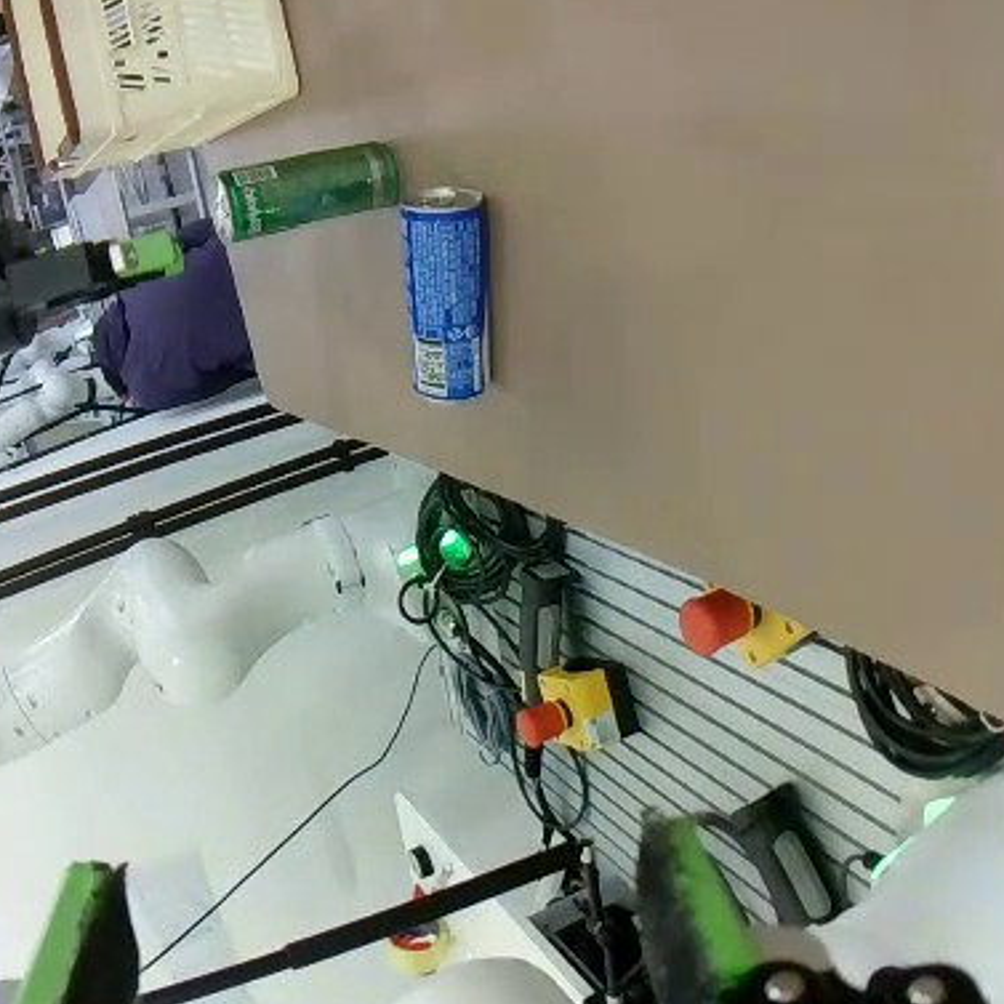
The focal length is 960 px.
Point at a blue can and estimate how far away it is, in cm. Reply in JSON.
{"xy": [446, 296], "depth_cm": 58.0}
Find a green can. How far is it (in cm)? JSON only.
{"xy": [312, 193], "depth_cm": 63.5}
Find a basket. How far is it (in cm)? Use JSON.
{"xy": [158, 38], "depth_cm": 68.8}
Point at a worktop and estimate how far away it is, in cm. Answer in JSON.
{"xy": [877, 264], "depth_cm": 32.2}
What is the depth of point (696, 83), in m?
0.368
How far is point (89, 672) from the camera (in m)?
0.962
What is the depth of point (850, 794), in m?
0.624
